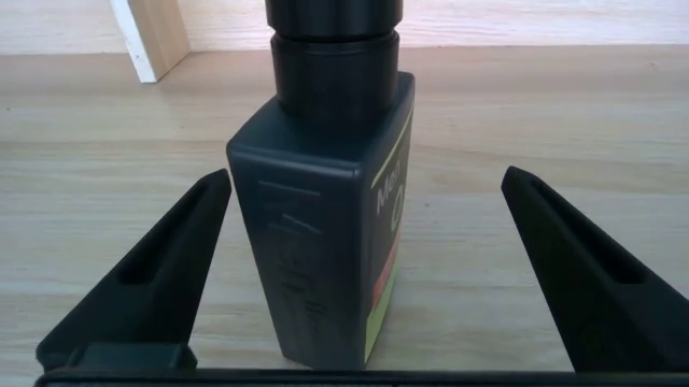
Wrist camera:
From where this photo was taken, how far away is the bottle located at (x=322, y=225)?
~8.0 centimetres.

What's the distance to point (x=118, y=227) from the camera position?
~20.3 centimetres.

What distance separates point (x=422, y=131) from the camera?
~27.7 centimetres.

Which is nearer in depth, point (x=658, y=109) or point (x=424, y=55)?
Point (x=658, y=109).

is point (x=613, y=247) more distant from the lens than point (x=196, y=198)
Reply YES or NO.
NO.

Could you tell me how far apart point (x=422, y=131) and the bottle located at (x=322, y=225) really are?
~21.6 centimetres.

